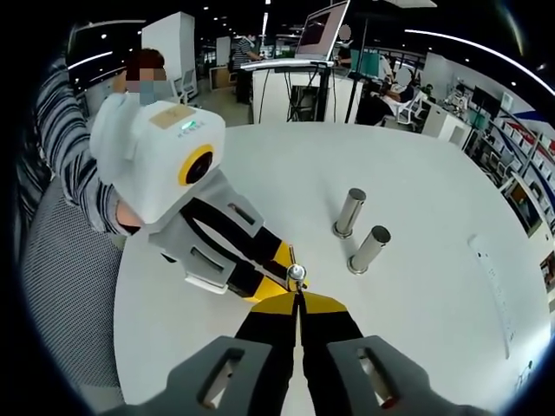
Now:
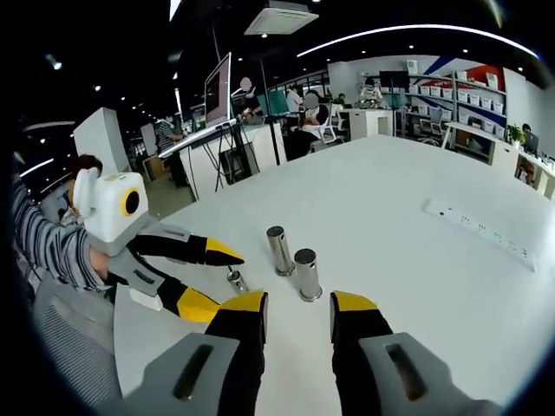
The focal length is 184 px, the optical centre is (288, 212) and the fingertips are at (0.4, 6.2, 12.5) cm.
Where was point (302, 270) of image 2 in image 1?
[369, 244]
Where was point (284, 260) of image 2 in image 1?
[349, 222]
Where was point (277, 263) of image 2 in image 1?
[339, 221]
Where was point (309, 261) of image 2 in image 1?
[383, 241]
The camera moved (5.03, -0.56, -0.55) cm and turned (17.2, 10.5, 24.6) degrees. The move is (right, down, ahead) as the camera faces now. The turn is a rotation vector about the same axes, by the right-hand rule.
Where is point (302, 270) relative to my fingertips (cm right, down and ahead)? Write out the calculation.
In image 1: (369, 244)
Lens distortion: too large to triangulate
Depth by eye ≈ 16.0 cm
Right of the camera ≈ 1.2 cm
Down from the camera ≈ 5.3 cm
Offset = (right, down, depth) − fingertips = (1.2, 5.3, 16.0) − (0.4, 6.2, 12.5) = (0.8, -0.9, 3.5) cm
Would the fingertips close on that exact spot? no
